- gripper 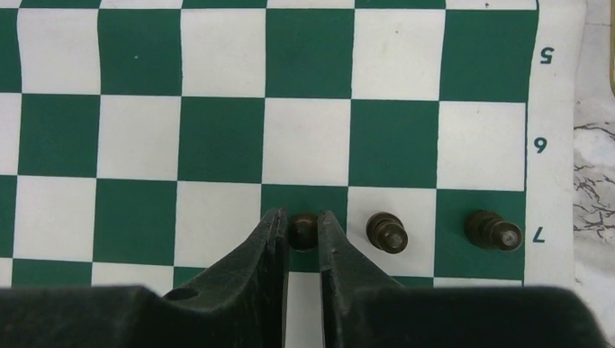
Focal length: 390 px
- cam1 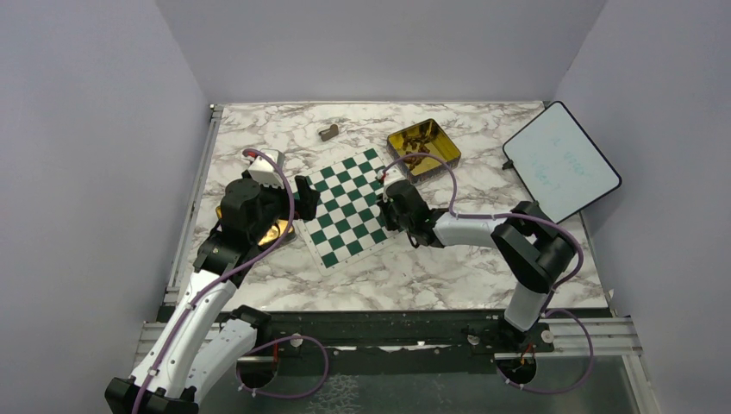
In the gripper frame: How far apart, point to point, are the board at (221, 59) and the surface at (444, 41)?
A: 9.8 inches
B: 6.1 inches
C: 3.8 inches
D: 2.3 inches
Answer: C
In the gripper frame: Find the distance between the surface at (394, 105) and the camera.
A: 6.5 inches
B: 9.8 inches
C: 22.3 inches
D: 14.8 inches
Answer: A
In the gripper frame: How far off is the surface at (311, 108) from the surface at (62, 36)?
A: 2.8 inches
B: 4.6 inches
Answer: B
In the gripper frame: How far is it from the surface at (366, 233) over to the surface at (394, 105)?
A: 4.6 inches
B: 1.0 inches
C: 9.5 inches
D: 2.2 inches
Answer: D
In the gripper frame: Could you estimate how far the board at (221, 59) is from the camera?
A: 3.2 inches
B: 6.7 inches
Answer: B
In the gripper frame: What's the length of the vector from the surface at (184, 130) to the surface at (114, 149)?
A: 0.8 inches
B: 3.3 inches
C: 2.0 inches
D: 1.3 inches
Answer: D
